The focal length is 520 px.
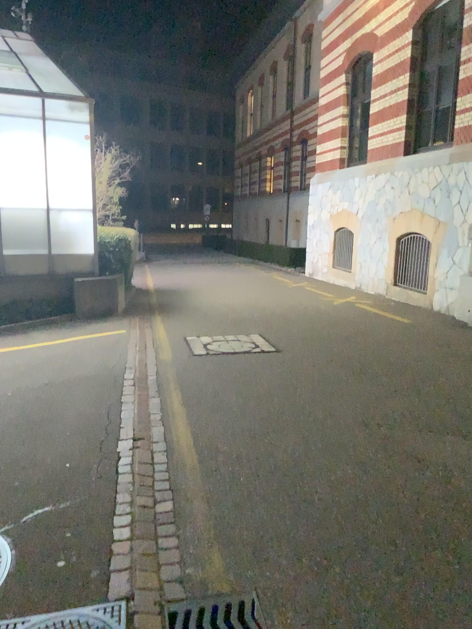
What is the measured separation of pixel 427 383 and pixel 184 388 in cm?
230

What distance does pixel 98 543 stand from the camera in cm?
255

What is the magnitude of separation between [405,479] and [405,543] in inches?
26.0

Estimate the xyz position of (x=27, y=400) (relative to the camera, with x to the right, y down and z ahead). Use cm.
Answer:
(-184, 82, 463)

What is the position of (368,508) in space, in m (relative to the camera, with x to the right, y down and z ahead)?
(0.73, 1.10, 2.87)

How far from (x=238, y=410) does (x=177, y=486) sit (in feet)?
4.32

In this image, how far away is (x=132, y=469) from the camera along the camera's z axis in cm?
330

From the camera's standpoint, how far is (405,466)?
3.34 meters

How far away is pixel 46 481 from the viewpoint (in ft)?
10.4

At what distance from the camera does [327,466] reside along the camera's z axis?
132 inches

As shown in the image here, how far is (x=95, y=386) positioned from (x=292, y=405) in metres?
1.88

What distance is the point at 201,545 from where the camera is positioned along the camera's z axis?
8.39ft

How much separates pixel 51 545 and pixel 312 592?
4.12 ft

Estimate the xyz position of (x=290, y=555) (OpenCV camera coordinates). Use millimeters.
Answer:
(261, 1173, 2473)

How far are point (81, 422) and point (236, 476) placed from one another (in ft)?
4.83

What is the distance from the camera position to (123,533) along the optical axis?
103 inches

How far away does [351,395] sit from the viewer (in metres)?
4.68

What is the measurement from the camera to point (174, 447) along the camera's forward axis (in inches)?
144
